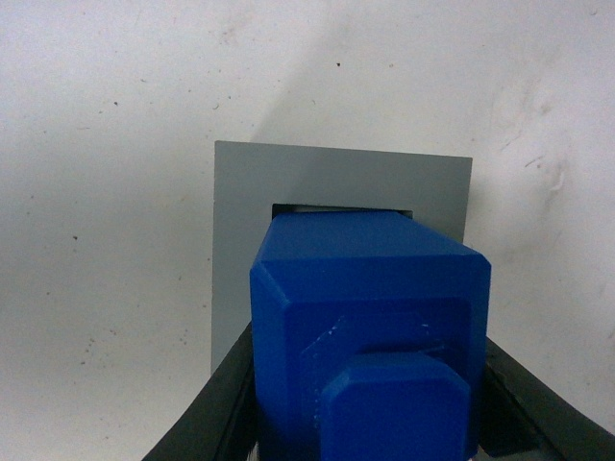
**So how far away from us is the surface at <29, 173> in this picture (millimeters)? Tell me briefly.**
I'd say 200mm.

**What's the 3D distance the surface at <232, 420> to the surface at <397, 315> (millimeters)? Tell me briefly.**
Straight line: 34mm.

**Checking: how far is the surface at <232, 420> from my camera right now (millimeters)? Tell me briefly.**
Approximately 67mm.

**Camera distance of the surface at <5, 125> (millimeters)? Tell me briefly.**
It's about 196mm away.

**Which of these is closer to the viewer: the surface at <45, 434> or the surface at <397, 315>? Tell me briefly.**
Pretty sure it's the surface at <397, 315>.

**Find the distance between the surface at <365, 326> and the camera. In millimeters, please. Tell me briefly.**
I'd estimate 65mm.

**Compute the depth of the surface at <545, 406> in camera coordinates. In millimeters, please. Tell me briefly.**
Roughly 67mm from the viewpoint.

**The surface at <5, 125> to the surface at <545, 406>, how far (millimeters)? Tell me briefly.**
Around 252mm, point to point.

